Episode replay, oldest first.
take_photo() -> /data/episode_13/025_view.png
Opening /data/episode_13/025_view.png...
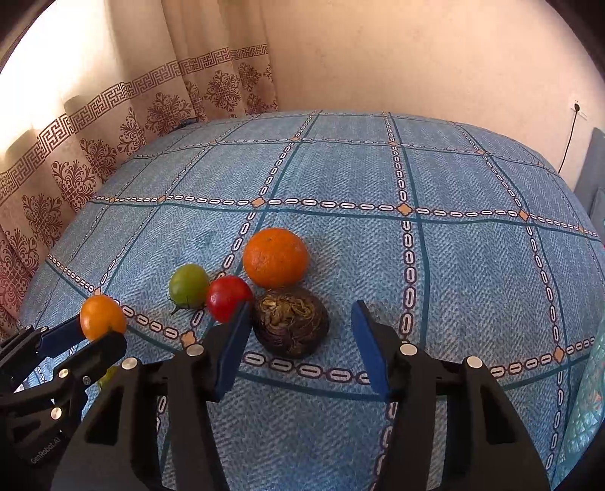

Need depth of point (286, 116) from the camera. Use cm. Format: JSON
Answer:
{"result_cm": 36.9}
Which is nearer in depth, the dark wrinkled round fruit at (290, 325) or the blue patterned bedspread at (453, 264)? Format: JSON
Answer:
{"result": "dark wrinkled round fruit"}
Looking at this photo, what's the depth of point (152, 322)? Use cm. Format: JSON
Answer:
{"result_cm": 13.8}
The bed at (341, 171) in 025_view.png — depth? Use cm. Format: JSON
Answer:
{"result_cm": 21.9}
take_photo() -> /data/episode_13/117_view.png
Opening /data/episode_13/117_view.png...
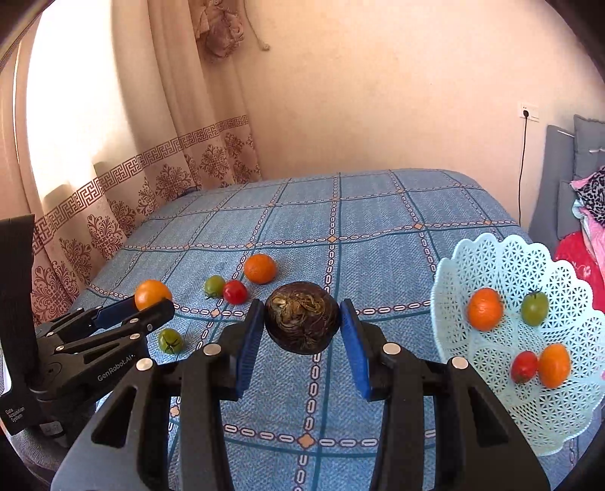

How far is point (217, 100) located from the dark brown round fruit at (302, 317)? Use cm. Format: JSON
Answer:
{"result_cm": 118.4}
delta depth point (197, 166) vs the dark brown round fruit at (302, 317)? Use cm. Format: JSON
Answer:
{"result_cm": 69.6}
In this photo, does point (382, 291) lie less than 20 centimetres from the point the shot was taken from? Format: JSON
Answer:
{"result": false}
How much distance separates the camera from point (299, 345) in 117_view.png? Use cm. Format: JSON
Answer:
{"result_cm": 11.0}
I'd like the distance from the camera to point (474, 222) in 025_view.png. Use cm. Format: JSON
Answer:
{"result_cm": 15.1}
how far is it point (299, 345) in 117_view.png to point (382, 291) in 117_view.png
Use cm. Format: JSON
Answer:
{"result_cm": 15.3}
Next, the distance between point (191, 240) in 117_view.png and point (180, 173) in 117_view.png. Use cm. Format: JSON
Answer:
{"result_cm": 40.7}
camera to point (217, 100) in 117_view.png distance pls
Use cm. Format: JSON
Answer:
{"result_cm": 92.1}
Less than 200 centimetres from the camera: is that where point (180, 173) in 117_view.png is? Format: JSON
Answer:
{"result": true}
